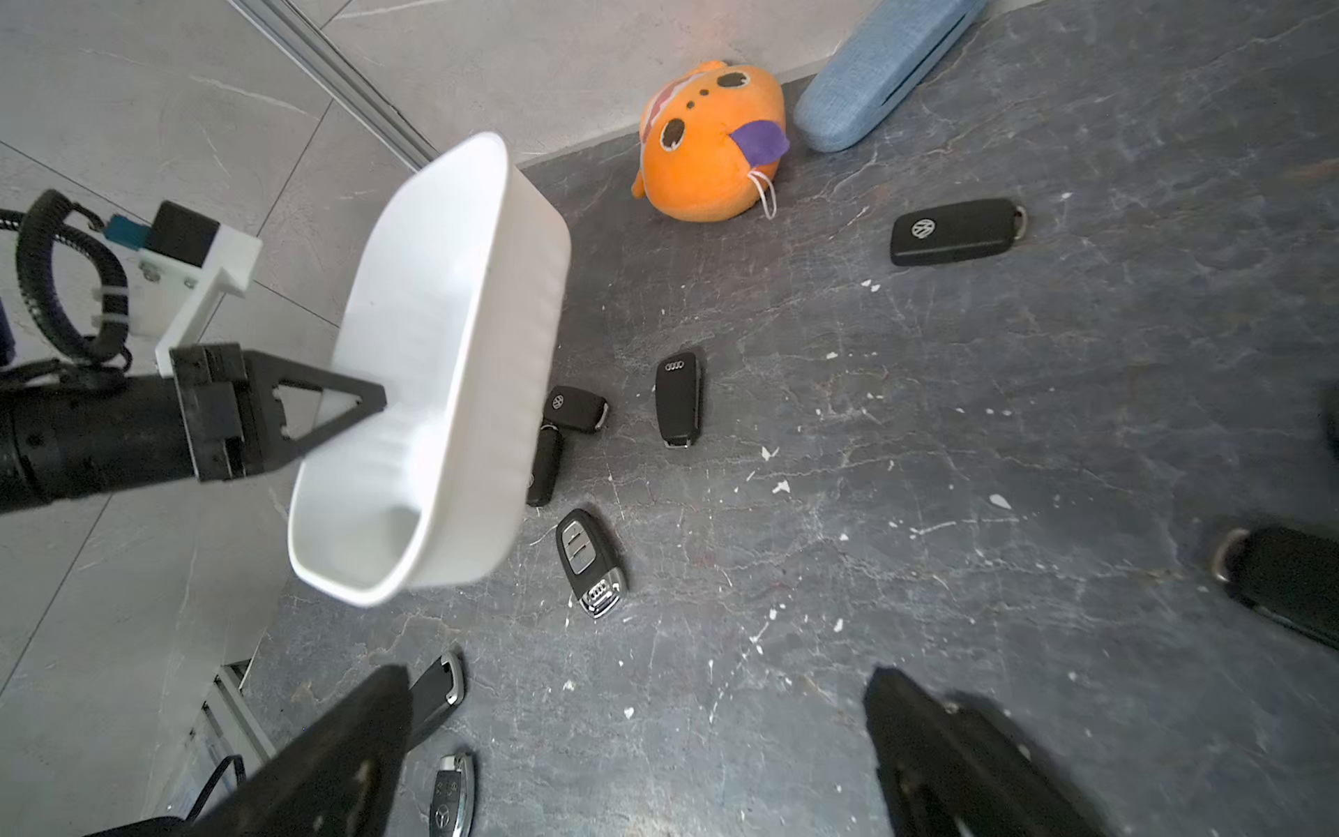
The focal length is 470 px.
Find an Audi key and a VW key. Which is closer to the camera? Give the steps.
Audi key: pixel (592, 563), depth: about 34.0 cm
VW key: pixel (952, 233), depth: about 28.8 cm
Depths: 28.8 < 34.0
Closer to the camera: VW key
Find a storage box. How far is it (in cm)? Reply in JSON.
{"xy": [508, 347], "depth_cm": 24.0}
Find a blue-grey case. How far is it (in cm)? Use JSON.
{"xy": [882, 71], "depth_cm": 33.6}
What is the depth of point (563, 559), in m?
0.358
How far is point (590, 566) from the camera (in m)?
0.341
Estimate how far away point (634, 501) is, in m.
0.357
